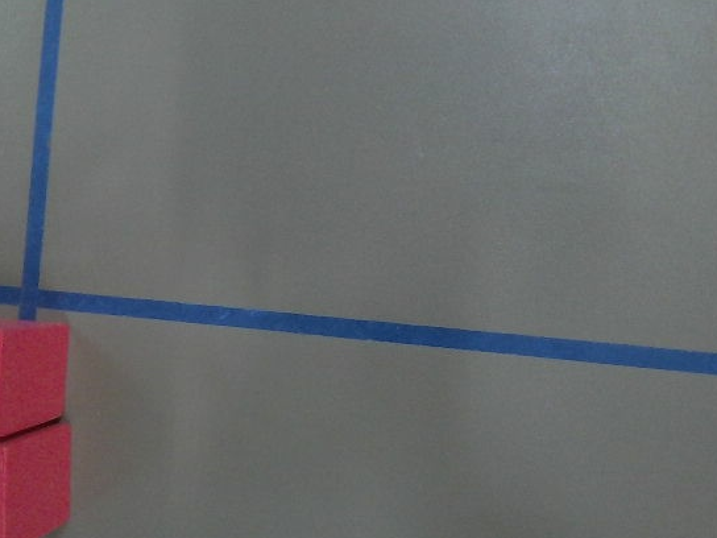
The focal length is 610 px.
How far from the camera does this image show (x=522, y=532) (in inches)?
11.36

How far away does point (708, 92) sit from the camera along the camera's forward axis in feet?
0.92

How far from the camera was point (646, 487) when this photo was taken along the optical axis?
0.28 meters

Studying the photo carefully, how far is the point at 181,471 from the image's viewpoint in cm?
31.5

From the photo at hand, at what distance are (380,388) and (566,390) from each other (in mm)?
89

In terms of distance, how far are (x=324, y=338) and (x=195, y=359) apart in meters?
0.07

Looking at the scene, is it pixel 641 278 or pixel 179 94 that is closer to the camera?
pixel 641 278

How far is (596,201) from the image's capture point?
0.29m

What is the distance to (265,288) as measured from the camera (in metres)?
0.31

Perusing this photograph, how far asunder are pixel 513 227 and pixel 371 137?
0.08 m

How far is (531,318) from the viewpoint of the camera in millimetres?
291

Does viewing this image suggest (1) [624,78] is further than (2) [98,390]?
No

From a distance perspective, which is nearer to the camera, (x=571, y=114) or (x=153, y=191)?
(x=571, y=114)

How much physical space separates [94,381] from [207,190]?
11.7 cm

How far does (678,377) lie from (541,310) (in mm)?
70

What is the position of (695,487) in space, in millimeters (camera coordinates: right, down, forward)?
(156, 101, 277)

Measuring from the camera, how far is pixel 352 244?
0.30 meters

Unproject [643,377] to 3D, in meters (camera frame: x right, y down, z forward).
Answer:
(0.134, 0.051, 0.282)

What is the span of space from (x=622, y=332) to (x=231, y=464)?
0.20 m

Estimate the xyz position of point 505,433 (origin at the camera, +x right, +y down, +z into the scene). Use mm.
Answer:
(71, 79, 291)

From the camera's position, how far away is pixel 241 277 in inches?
12.33
